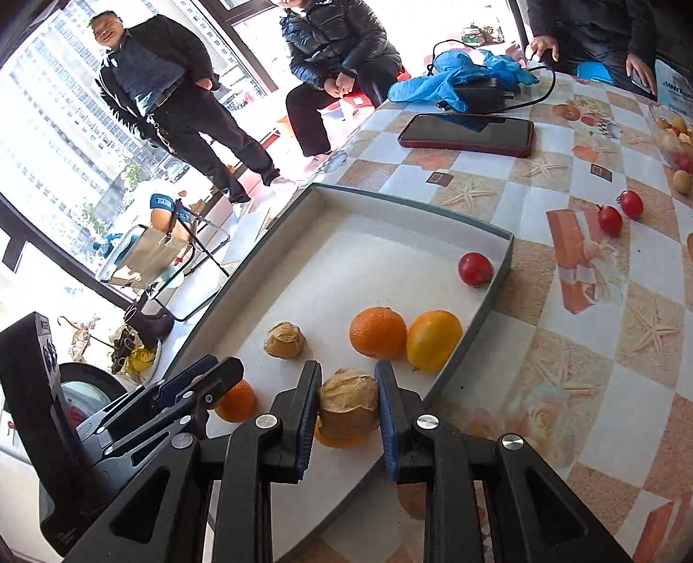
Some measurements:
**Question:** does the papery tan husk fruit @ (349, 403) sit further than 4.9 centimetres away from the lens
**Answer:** yes

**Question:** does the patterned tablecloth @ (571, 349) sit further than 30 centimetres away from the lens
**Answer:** no

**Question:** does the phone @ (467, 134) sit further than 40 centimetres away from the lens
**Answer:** no

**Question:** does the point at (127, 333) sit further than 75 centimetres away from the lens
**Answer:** yes

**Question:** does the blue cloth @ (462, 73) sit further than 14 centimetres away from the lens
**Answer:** yes

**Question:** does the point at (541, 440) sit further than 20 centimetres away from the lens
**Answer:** no

